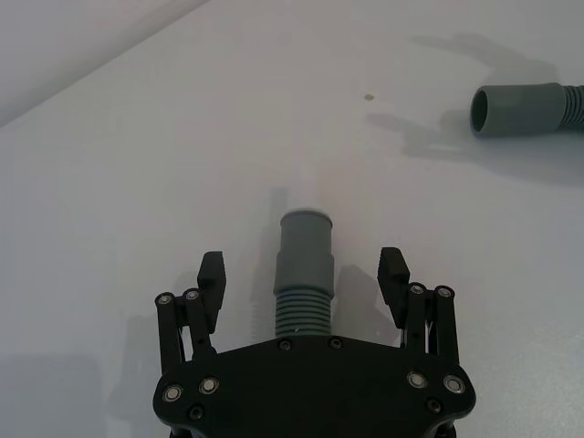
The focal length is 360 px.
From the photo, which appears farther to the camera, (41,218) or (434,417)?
(41,218)

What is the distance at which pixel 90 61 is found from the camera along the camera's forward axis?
26.9cm

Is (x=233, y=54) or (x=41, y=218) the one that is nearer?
(x=41, y=218)

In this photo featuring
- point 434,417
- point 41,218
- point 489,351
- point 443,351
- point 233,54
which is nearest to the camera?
point 434,417

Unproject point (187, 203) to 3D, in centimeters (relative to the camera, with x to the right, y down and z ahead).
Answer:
(-5.4, -0.9, 18.7)

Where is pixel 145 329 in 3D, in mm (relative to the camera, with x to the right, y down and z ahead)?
(-65, 49, 160)

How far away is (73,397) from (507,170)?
0.243 meters

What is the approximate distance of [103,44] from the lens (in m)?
0.270

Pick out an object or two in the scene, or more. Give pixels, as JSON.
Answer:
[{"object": "smooth cuff", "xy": [306, 241]}]

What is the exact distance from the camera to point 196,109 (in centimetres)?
21.9

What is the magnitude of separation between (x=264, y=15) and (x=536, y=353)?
27.1 cm

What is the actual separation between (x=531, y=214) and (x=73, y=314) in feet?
0.765

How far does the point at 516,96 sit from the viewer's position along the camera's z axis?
0.656 feet

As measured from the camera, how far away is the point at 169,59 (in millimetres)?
248

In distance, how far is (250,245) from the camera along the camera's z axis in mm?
177

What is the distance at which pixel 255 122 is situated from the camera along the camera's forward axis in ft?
0.697

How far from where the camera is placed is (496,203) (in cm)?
19.1

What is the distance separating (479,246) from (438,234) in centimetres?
2.1
